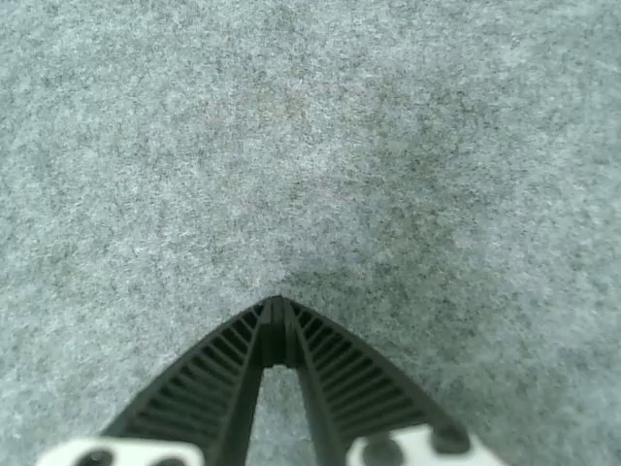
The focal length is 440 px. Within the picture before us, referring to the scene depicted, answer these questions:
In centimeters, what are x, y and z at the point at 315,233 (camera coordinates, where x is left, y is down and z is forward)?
(-0.3, 0.0, 15.9)

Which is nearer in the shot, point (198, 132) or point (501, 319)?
point (501, 319)

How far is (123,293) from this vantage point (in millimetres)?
157

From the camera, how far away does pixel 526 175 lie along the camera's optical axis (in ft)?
0.529

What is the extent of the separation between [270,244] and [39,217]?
0.090 metres

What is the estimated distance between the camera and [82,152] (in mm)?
174

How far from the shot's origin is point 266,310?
120mm

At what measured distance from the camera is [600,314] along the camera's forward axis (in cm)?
14.5

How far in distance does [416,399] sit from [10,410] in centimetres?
14.1

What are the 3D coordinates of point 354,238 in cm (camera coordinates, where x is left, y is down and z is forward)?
(-1.7, 0.1, 15.8)

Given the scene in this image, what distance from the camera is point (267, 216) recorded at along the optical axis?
162 millimetres

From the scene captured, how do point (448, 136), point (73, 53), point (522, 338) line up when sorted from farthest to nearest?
point (73, 53)
point (448, 136)
point (522, 338)

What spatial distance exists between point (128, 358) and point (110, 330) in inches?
0.48

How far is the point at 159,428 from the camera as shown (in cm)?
7.8

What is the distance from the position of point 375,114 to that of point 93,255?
0.119 m

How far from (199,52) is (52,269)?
104 mm

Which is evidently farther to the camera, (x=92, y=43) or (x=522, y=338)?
(x=92, y=43)

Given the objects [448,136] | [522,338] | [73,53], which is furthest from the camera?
[73,53]

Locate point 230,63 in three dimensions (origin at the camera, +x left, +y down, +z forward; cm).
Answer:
(3.2, -7.1, 18.2)

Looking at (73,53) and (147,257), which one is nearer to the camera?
(147,257)

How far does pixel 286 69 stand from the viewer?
0.179 m

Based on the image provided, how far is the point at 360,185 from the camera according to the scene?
0.535 ft

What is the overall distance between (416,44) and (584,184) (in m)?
0.084
